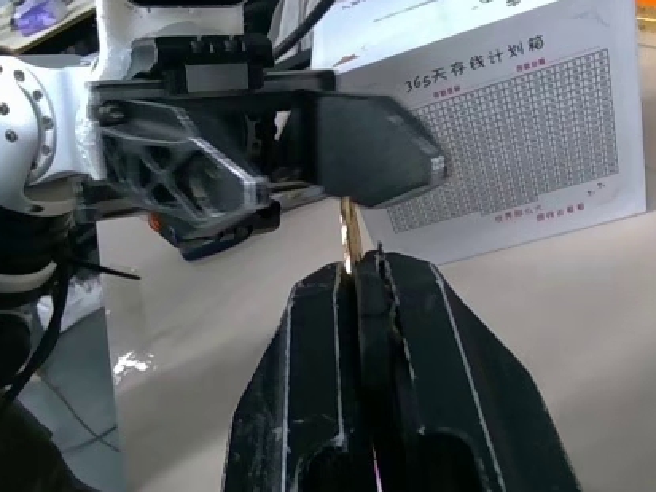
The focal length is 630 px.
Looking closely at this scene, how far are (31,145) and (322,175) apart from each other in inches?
5.73

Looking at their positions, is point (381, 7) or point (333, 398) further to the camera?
point (381, 7)

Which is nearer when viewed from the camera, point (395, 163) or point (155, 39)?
point (395, 163)

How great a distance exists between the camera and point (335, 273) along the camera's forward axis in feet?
0.29

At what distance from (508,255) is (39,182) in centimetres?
27.7

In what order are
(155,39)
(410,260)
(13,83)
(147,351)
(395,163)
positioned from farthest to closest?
1. (147,351)
2. (13,83)
3. (155,39)
4. (395,163)
5. (410,260)

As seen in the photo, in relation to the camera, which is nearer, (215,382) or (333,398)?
(333,398)

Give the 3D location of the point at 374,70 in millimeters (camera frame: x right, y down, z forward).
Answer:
(25, -95, 341)

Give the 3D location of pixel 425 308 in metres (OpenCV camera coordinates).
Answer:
(0.012, 0.007, 0.076)

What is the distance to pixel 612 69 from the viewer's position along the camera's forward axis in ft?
1.07

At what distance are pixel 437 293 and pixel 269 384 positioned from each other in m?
0.02

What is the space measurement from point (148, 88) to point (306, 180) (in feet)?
0.17

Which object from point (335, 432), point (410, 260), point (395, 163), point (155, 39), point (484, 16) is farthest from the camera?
point (484, 16)

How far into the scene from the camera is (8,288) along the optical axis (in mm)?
318

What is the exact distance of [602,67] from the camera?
0.33 metres

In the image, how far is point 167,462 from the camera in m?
0.33

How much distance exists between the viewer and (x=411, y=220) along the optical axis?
0.39 meters

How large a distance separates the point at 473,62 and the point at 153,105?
21.8 cm

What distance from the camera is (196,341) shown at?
40.2 cm

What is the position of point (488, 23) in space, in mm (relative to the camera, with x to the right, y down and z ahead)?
(81, -113, 322)

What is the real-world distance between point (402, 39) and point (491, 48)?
0.05 metres

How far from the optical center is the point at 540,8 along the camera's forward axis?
0.31 m

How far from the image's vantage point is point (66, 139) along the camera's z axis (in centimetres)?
25.8
